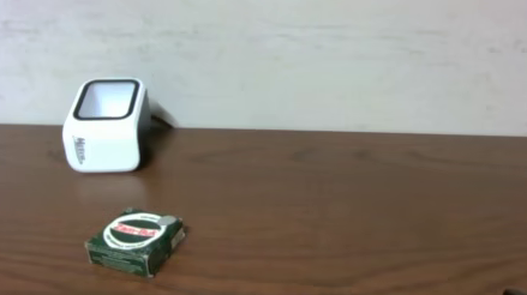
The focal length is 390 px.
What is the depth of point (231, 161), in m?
0.521
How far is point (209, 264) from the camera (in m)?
0.348
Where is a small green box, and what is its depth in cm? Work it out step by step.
Position in the image: (132, 246)
Edges: (101, 231), (173, 250)
Size in the image = √((173 − 101)² + (250 − 231)²) = 74 px
Actual size ≈ 6.4 cm
Distance from the camera = focal length × actual size ÷ size in the image = 390 × 6.4 ÷ 74 = 33.7 cm
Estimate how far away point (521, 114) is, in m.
0.594
